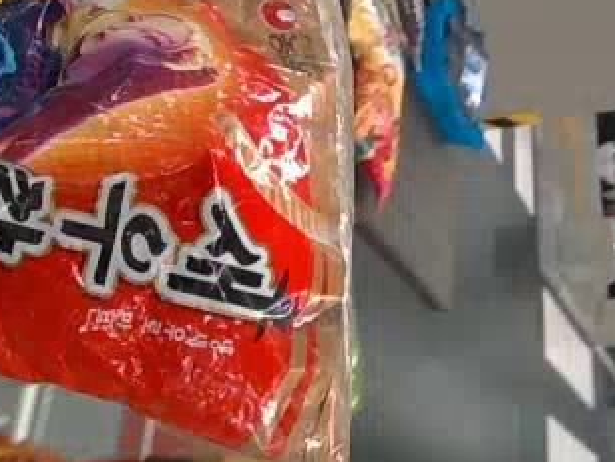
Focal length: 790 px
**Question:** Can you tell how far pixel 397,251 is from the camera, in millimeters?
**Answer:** 1474 millimeters

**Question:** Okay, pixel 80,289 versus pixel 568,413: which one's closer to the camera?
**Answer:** Pixel 80,289

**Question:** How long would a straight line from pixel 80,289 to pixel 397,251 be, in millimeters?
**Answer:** 1308 millimeters

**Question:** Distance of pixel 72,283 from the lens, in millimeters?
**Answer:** 184 millimeters

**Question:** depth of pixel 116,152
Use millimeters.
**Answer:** 190 millimeters

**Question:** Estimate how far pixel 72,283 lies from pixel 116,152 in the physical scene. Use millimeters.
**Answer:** 34 millimeters

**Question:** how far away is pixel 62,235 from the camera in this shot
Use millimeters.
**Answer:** 184 millimeters

